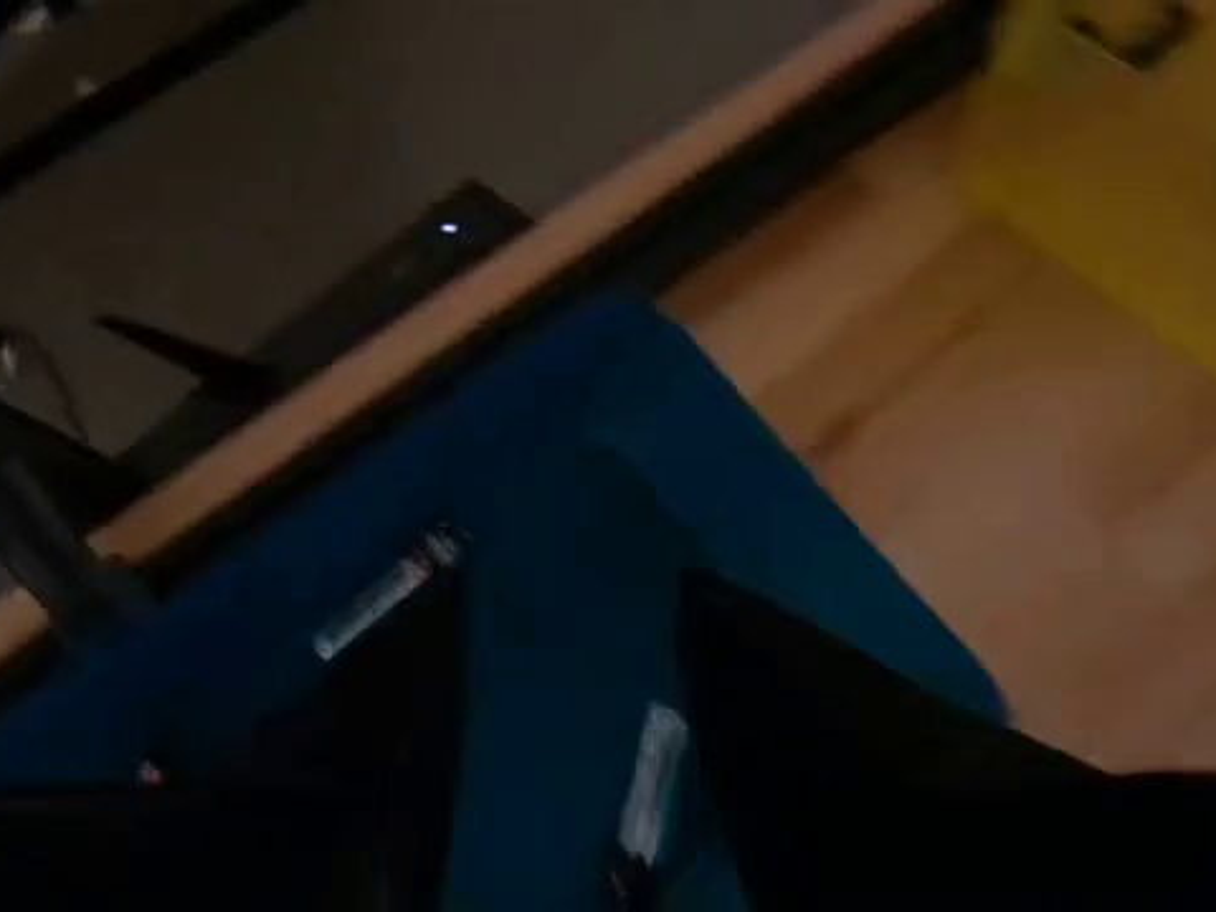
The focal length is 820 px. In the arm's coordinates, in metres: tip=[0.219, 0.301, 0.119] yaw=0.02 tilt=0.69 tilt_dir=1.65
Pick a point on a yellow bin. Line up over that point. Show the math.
Yellow bin: pixel (1138, 97)
Where the gripper would land: (562, 680)
Error right in the picture ≈ 0.141 m
Error up in the picture ≈ 0.128 m
Picture right, in the arm's axes = (cos(yaw), sin(yaw)) = (cos(0.02), sin(0.02)) = (1.000, 0.020)
Picture up, in the arm's axes = (-sin(yaw), cos(yaw)) = (-0.020, 1.000)
Move = error right × picture right + error up × picture up = 0.141 × (1.000, 0.020) + 0.128 × (-0.020, 1.000) = (0.138, 0.131) m
Goal = tip + move = (0.219, 0.301) + (0.138, 0.131) = (0.357, 0.432) m
Length of the move = √(0.138² + 0.131²) = 0.190 m
Lined up already (within 0.02 m)? 0.190 ≥ 0.02, so no
